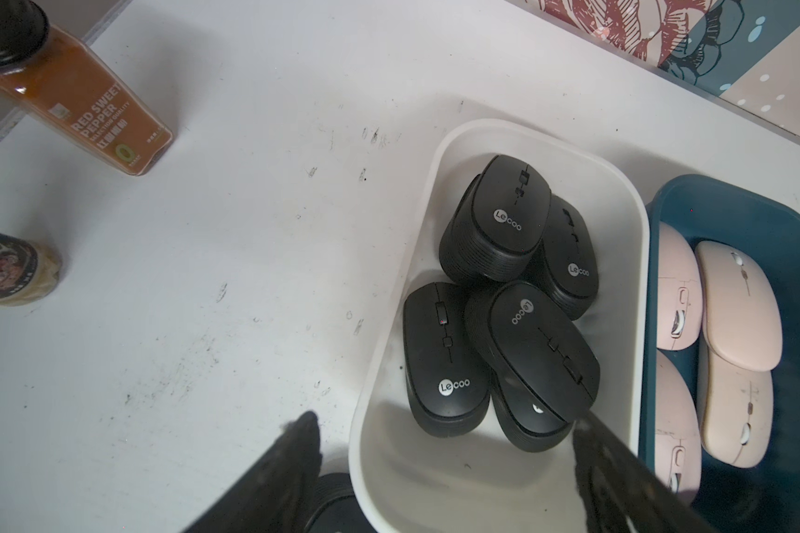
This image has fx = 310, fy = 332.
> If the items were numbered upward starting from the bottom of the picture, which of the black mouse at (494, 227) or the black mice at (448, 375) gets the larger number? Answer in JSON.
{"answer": "the black mouse"}
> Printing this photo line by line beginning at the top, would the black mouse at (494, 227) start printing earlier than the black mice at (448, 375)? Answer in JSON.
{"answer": "yes"}
